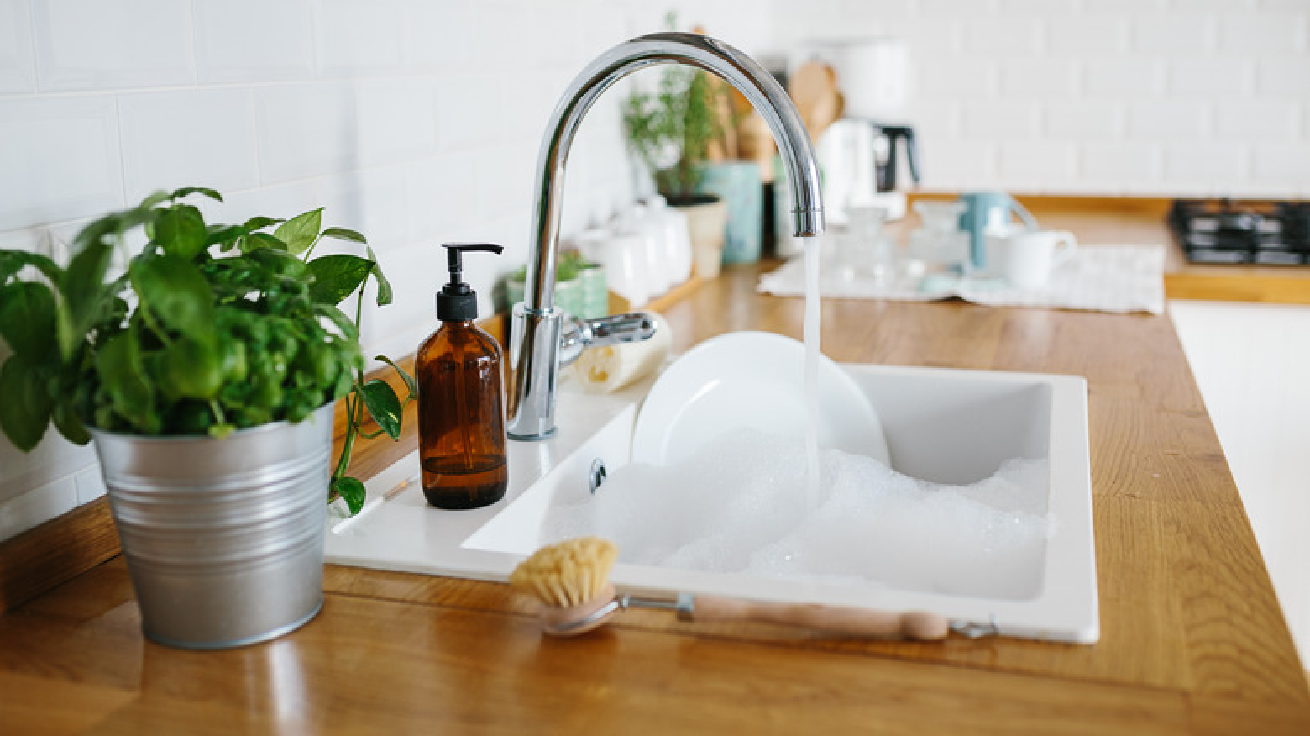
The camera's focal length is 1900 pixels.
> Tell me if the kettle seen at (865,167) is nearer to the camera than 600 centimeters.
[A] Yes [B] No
[A] Yes
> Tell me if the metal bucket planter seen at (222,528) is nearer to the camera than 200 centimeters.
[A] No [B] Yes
[B] Yes
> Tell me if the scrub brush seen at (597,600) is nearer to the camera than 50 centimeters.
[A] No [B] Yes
[A] No
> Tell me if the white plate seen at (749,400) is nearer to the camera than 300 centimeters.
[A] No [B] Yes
[B] Yes
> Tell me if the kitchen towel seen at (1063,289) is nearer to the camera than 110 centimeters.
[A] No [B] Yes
[A] No
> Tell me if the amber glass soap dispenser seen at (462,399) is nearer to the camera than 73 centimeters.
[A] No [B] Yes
[A] No
